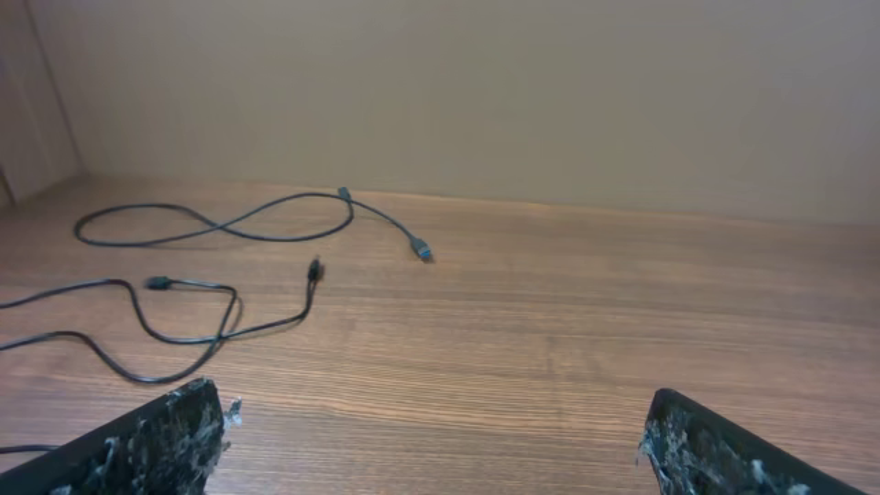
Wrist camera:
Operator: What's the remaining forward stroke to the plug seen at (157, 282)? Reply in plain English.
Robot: Estimated 0.282 m.
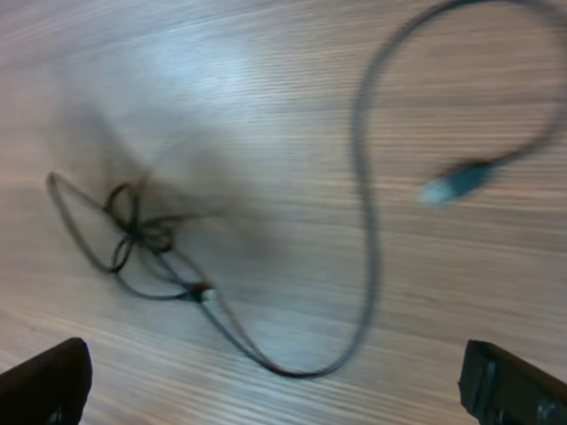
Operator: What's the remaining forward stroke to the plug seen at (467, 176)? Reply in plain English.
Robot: Estimated 0.120 m.
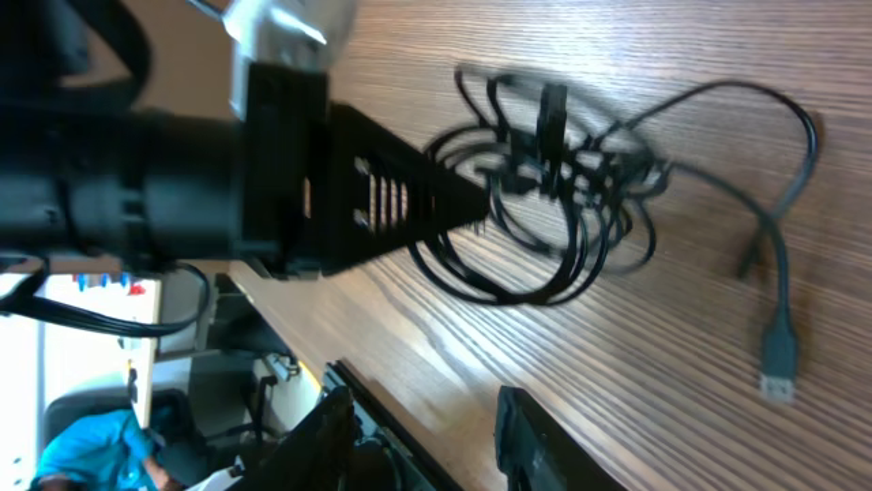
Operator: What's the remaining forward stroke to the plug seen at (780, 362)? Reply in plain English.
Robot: Estimated 0.111 m.
